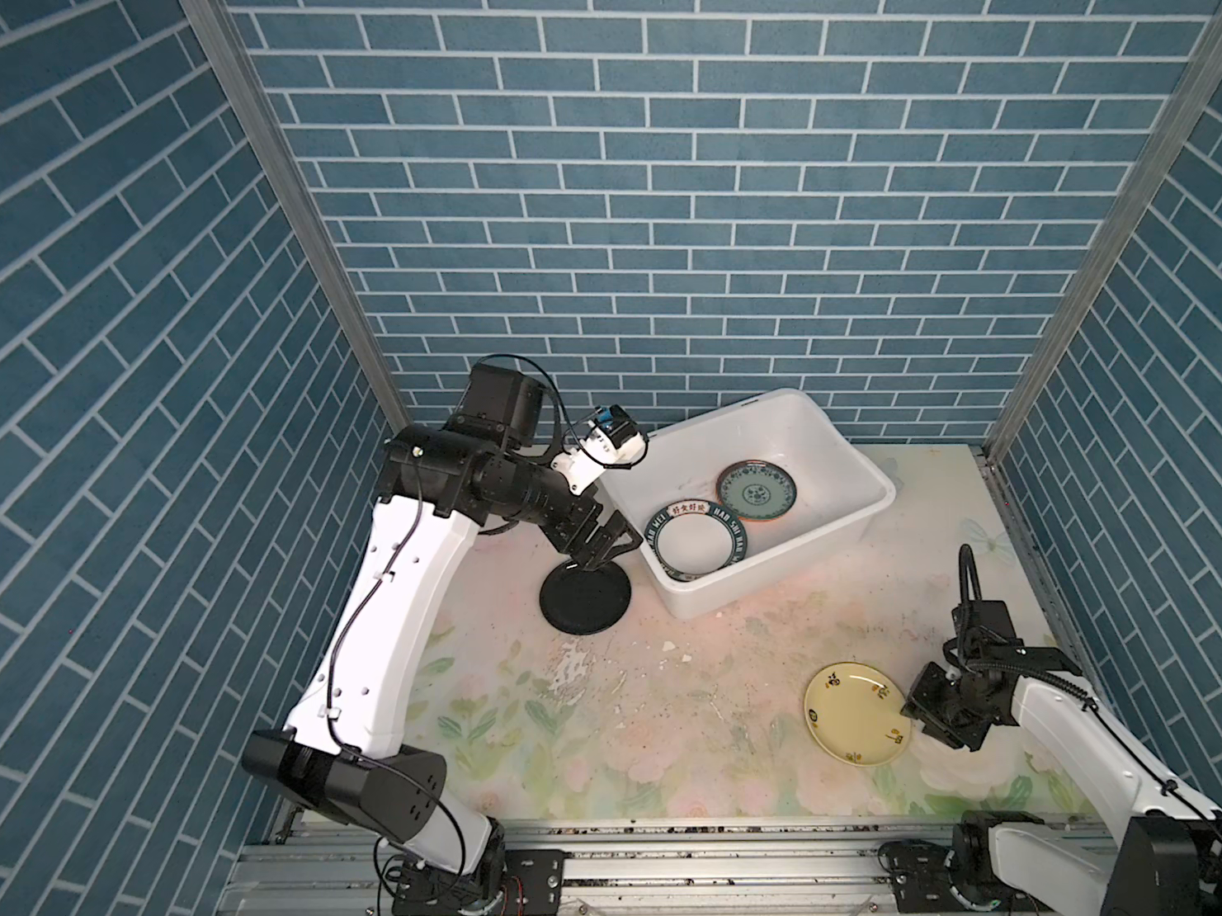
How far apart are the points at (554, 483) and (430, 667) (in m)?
0.509
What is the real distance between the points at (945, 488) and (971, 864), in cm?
70.3
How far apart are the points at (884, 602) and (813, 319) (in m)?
0.497
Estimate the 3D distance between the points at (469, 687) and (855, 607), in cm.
62.5
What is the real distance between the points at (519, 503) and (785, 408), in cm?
68.6
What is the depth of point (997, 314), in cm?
104.6
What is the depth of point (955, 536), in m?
1.114
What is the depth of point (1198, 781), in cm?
78.7
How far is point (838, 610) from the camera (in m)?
1.008
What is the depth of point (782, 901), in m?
0.741
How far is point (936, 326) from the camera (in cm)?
106.0
